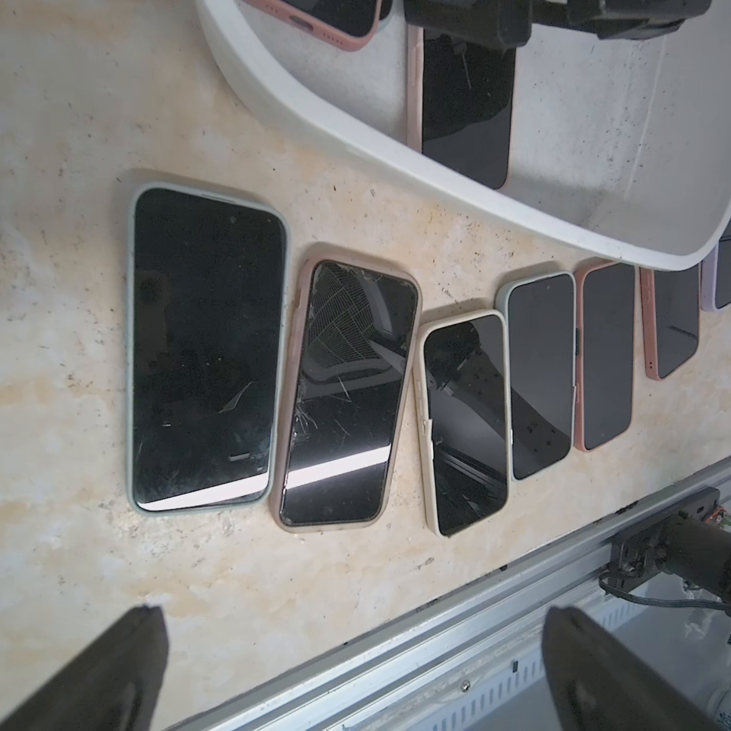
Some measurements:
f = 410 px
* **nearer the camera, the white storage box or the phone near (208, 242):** The phone
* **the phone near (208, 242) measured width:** 7.4 centimetres
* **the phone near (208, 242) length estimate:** 14.9 centimetres
